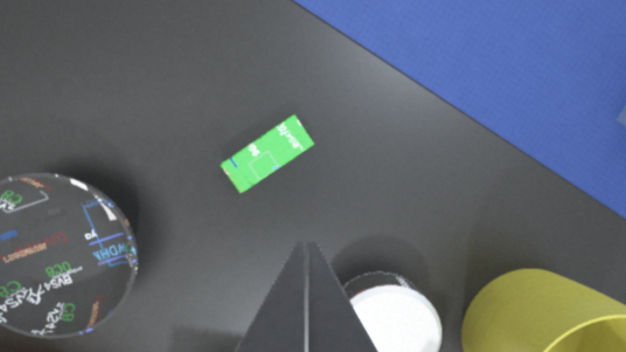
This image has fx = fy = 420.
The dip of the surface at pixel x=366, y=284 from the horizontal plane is 89 degrees.
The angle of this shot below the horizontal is 80 degrees.
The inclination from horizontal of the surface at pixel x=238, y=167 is 0 degrees.
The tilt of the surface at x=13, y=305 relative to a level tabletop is 62 degrees.
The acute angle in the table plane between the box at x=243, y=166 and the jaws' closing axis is 33 degrees.
